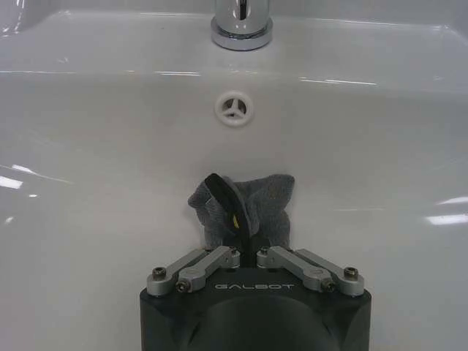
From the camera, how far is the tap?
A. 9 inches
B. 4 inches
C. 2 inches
A.
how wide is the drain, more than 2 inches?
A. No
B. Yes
A.
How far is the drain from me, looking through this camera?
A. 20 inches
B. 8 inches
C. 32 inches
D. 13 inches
B.
